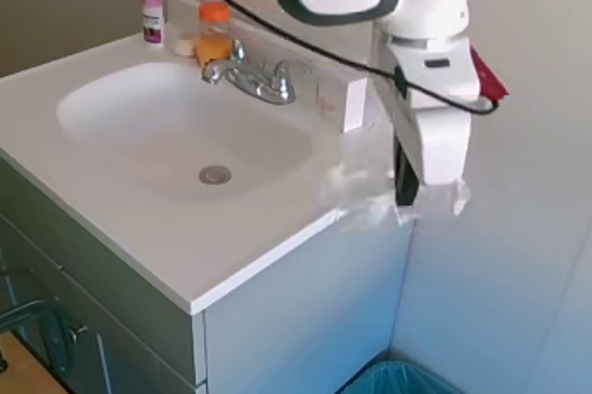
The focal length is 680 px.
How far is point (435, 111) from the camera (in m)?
0.59
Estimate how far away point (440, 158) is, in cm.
60.3
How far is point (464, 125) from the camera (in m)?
0.59
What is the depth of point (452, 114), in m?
0.59
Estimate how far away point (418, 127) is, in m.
0.59
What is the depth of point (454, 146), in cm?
59.8
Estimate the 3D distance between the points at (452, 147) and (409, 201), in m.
0.16
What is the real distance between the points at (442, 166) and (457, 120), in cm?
4.5
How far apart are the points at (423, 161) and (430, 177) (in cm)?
1.8
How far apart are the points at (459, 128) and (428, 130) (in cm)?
2.8
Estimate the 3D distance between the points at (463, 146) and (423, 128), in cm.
4.1
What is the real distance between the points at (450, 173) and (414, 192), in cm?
12.6
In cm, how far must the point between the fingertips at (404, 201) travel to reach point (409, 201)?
1.1
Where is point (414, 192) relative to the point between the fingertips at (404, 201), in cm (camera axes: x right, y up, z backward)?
0.8, 1.0, 2.0
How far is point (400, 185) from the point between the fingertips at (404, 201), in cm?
3.7
